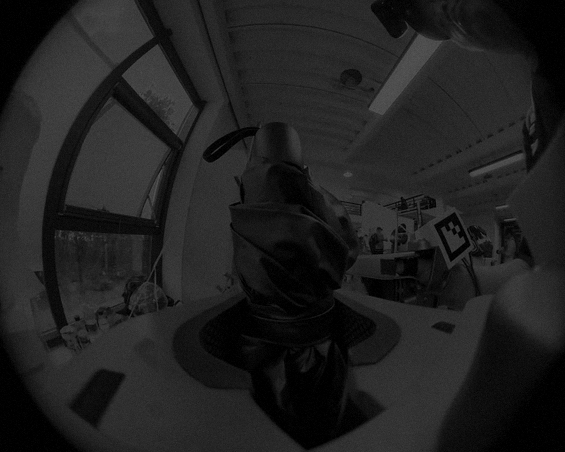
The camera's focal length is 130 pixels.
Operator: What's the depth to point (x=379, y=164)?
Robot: around 7.5 feet
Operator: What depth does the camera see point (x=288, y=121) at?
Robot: around 5.8 feet
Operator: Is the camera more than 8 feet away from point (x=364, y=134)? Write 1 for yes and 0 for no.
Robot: 0
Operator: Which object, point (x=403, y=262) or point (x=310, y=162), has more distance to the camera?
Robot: point (x=310, y=162)
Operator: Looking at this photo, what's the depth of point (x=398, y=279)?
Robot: around 0.5 feet
